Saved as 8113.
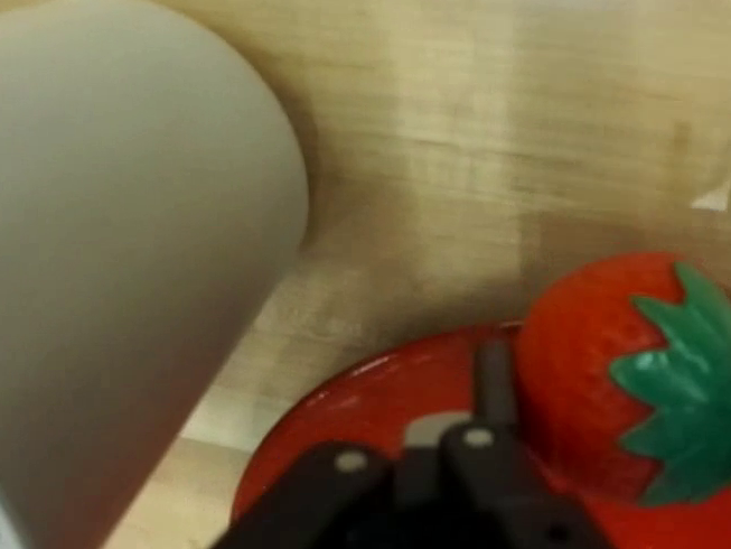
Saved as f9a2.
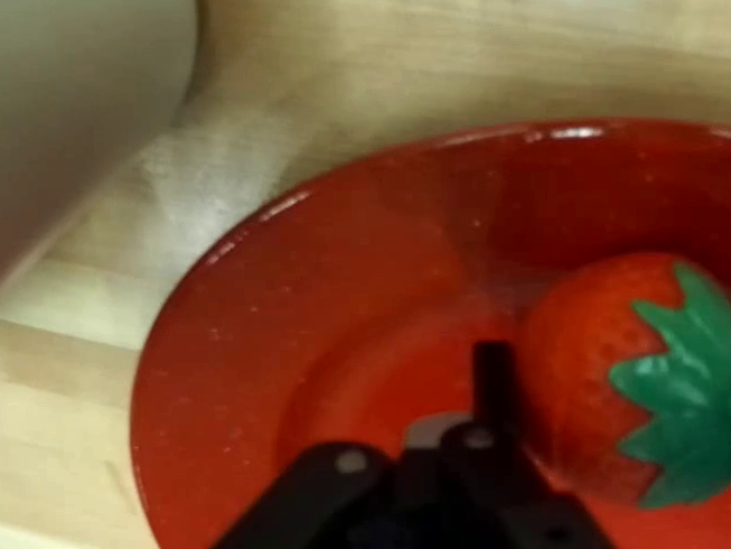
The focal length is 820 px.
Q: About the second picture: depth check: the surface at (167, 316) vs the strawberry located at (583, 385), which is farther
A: surface at (167, 316)
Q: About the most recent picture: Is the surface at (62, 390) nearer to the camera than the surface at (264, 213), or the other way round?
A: surface at (264, 213)
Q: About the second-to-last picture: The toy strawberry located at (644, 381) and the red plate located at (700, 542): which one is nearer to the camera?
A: toy strawberry
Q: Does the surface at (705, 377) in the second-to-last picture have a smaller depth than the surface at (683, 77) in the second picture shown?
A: Yep.
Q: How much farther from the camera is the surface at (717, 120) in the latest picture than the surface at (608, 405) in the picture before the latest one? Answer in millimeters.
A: 21
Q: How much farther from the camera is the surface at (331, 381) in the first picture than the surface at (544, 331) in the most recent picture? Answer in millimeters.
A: 67
